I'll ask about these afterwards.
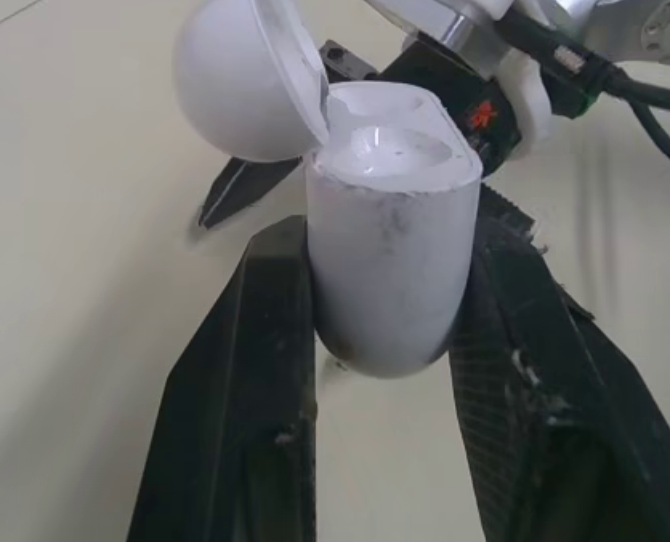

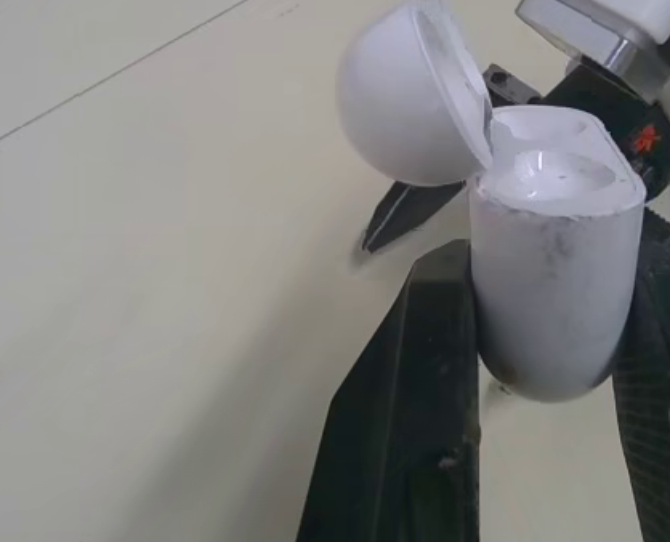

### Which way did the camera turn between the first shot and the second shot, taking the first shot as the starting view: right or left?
Left.

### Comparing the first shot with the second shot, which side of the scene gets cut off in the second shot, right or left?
Right.

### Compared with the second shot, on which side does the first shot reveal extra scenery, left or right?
Right.

